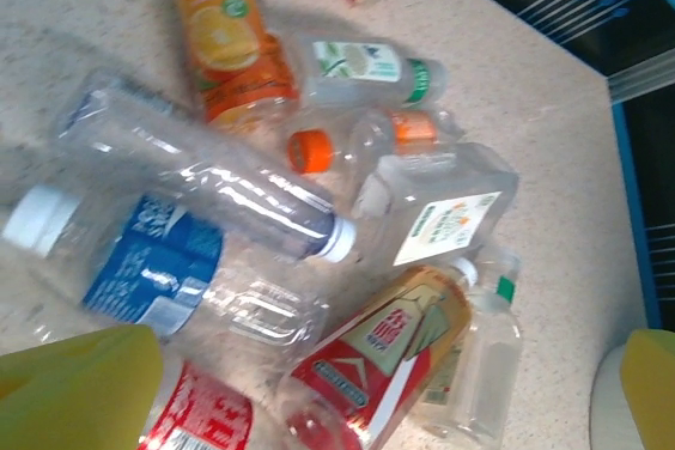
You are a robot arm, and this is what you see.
Would the blue-label bottle at column 151, row 265 survive a crop that discards the left half of the image? Answer in JSON.

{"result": "no"}

Moving the orange bottle at column 227, row 25 away from the photo's centre by pulling: which side is the puller on, right or left? Answer in JSON.

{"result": "left"}

